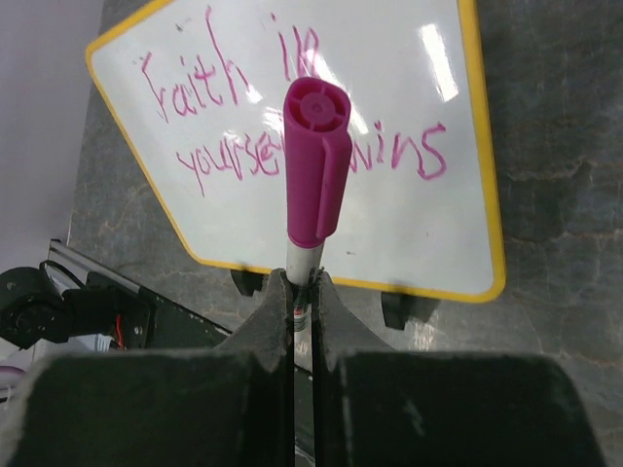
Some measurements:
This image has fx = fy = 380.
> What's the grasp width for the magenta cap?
about 0.5 inches
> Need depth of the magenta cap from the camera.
about 2.6 inches
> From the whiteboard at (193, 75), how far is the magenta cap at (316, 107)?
about 8.3 inches
